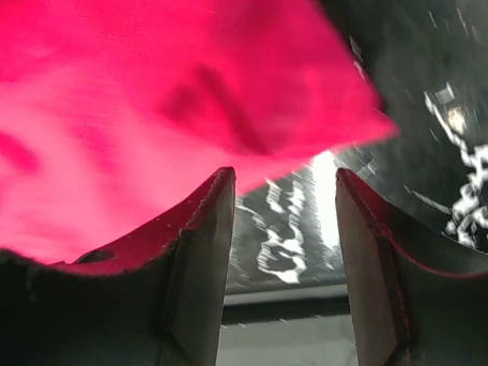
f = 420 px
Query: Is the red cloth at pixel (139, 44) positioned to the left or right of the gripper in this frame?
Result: left
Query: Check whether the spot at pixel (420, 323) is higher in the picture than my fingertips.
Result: no
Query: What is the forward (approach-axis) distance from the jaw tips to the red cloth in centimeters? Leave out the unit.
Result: 2.8
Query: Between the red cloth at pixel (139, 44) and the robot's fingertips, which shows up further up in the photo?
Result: the red cloth at pixel (139, 44)
